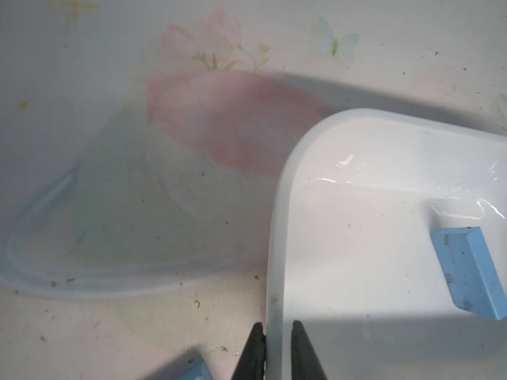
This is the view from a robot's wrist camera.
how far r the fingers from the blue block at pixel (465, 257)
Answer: approximately 6.2 in
